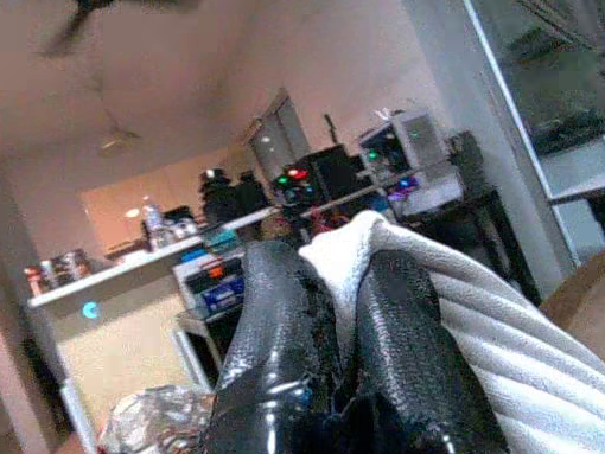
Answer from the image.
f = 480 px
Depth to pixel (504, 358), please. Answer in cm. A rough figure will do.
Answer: 10 centimetres or so.
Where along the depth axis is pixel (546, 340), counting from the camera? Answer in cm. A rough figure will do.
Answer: That's 11 centimetres.
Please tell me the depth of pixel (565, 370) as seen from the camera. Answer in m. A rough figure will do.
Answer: Roughly 0.09 metres from the viewpoint.
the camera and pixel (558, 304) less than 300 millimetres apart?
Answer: no
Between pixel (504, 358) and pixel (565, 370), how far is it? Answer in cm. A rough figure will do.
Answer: Just about 1 centimetre.
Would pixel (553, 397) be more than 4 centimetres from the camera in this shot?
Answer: yes
